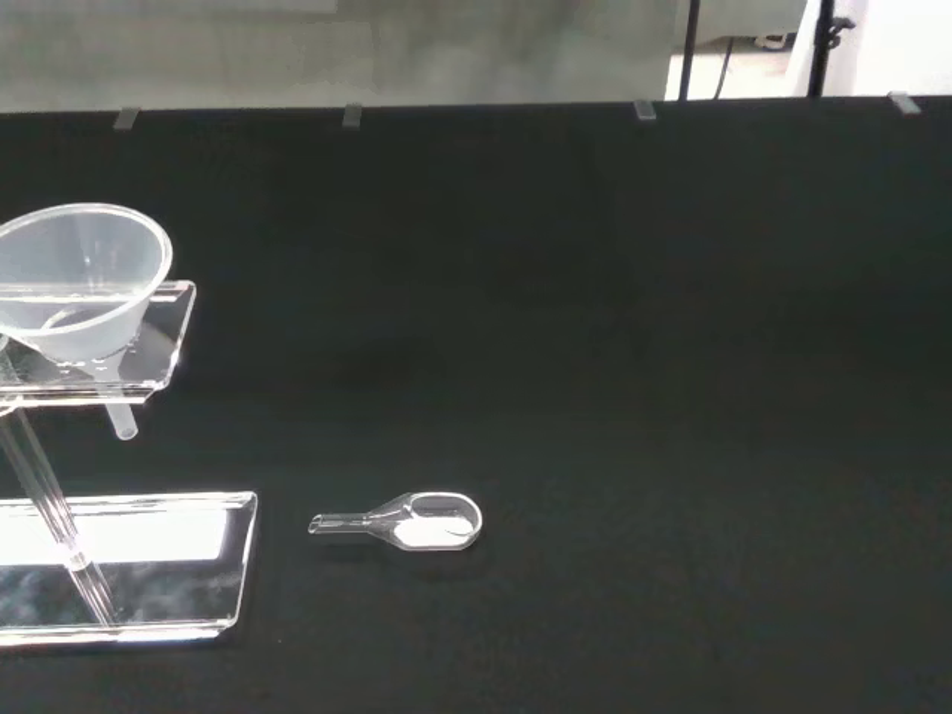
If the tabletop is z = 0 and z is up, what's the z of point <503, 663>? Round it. Its height is 0 inches.
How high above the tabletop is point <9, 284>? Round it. It's 8 inches up.
